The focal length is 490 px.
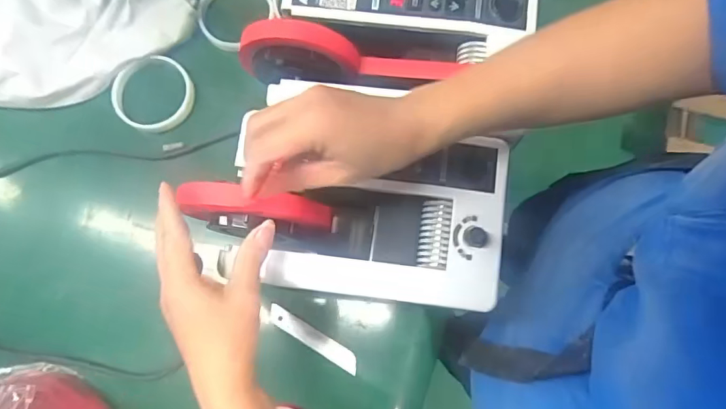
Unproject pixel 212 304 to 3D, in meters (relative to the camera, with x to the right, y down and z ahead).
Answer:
(-0.092, 0.060, 0.300)

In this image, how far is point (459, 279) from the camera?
0.360m

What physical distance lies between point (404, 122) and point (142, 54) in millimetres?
385

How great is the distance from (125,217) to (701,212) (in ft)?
1.633

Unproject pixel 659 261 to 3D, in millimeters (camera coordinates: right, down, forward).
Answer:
(146, 28, 244)

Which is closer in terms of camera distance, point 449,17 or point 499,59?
point 499,59

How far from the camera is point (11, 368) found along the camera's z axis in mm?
481

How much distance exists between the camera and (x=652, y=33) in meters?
0.279

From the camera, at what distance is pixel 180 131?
0.529 meters

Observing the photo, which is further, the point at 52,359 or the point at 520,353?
the point at 52,359

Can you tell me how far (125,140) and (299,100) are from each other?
323 millimetres

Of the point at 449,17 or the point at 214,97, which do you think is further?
the point at 214,97

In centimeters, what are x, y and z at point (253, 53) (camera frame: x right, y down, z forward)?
(-8.7, -12.0, 39.3)

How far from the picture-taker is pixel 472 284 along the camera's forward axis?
1.180 ft

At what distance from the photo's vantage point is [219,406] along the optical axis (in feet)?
0.944

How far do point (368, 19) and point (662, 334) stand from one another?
30.5 cm

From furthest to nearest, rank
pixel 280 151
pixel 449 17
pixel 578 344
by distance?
pixel 449 17 → pixel 578 344 → pixel 280 151

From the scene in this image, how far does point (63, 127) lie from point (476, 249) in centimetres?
46.2

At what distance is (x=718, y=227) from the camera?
0.708ft

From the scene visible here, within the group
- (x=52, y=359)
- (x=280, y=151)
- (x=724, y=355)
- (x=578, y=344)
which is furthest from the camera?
(x=52, y=359)

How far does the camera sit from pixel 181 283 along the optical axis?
0.303 meters

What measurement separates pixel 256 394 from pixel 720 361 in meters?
0.227

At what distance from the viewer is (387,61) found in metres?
0.413
